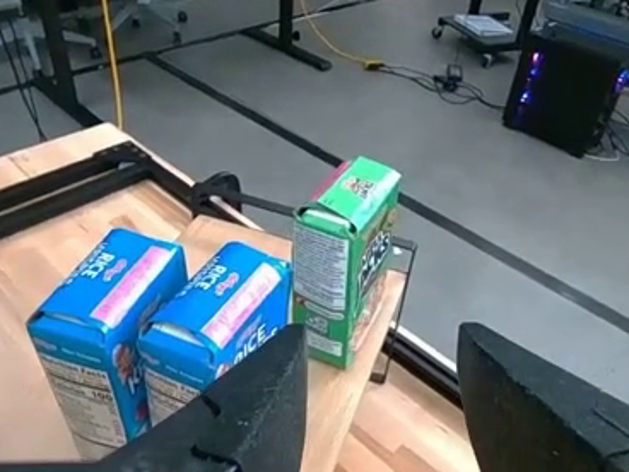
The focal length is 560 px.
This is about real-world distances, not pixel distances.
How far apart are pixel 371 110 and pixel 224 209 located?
2.311m

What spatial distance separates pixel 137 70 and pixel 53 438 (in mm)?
2971

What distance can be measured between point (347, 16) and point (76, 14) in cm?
182.5

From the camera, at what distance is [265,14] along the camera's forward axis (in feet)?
12.900

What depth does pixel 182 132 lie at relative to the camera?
2623 millimetres

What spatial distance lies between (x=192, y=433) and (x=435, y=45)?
397.3 centimetres

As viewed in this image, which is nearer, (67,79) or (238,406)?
(238,406)

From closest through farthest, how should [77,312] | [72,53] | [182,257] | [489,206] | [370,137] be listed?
[77,312]
[182,257]
[489,206]
[370,137]
[72,53]

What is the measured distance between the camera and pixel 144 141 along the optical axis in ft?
8.360

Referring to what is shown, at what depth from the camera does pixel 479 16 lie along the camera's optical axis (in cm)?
375.3

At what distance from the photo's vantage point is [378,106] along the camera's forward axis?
2.967 m

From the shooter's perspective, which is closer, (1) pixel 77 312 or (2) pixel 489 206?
(1) pixel 77 312

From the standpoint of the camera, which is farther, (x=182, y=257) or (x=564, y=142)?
(x=564, y=142)

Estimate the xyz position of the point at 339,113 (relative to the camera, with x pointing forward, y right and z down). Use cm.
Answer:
(288.2, 13.1, -62.9)

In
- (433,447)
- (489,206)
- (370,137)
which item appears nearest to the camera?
(433,447)

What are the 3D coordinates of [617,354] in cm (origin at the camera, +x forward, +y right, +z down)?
(167.2, 94.2, 36.9)

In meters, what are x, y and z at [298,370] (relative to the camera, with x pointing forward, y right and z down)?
(0.086, -0.002, 0.021)

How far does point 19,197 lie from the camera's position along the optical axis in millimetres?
746

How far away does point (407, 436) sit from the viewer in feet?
1.666

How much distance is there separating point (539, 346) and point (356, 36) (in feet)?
8.913

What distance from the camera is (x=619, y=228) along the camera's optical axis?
7.251 ft

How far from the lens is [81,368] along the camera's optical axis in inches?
10.02

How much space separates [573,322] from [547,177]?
3.071 ft
